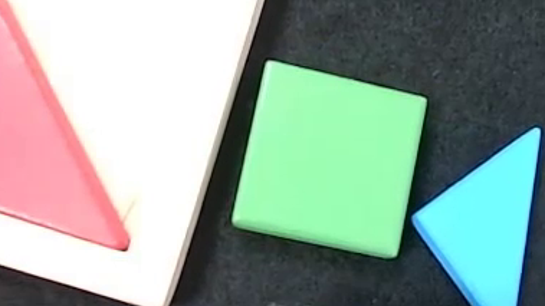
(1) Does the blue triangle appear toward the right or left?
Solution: right
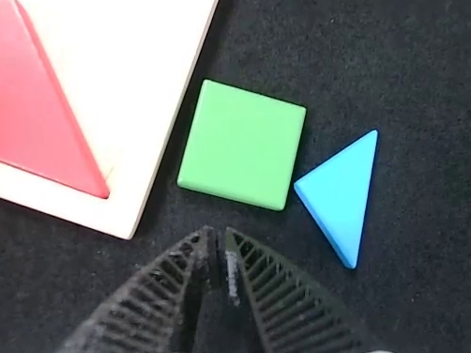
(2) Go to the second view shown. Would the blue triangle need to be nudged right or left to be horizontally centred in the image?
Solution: left
